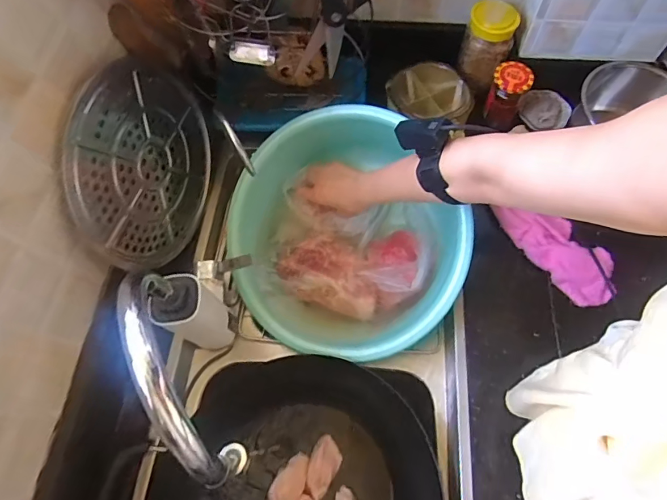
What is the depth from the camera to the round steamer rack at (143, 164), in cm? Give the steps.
Edge pixels: (133, 57), (133, 271)
Physical size parallel to the image plane ~ 29.6 cm
Apparent size = 271 - 57 = 214 px
Focal length ~ 440 px
Distance from the camera = focal length * physical size / apparent size = 440 * 29.6 / 214 = 60.9 cm
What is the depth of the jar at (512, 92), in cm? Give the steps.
Edge pixels: (521, 62), (489, 127)
Physical size parallel to the image plane ~ 12.9 cm
Apparent size = sqrt((521 - 489)**2 + (127 - 62)**2) = 72 px
Distance from the camera = focal length * physical size / apparent size = 440 * 12.9 / 72 = 78.8 cm
